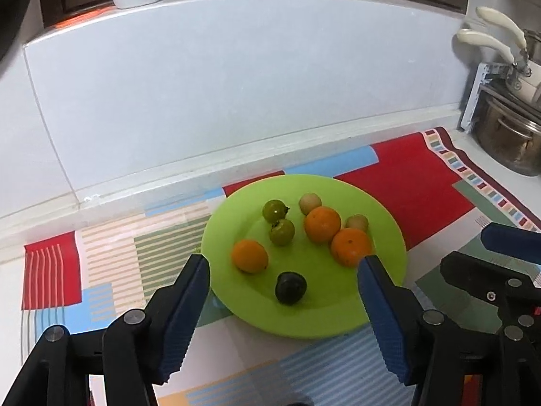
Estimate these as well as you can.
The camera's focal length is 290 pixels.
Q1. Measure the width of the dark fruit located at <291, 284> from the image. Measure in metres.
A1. about 0.027m

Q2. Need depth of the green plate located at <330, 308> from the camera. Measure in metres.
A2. about 0.254m

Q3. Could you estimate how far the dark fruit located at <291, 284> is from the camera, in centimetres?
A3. about 25.4cm

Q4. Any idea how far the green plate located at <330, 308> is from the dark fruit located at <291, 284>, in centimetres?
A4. about 4.5cm

